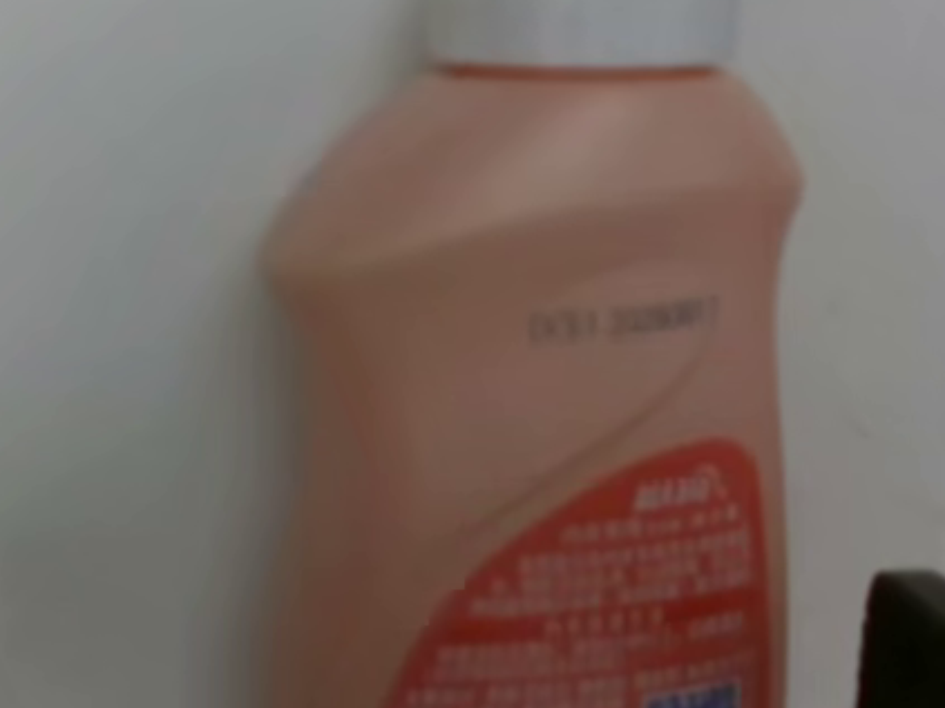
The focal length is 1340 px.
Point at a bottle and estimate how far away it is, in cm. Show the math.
Position in the image: (532, 615)
Endpoints: (300, 334), (773, 336)
Span in pixels = sqrt((773 - 300)^2 + (336 - 334)^2) = 473 px
Actual span ≈ 4.7 cm
Depth = focal length * actual span / span in pixels = 1340 * 4.7 / 473 = 13.3 cm
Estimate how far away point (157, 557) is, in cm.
15.8
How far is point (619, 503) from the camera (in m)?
0.124
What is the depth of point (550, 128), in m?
0.121
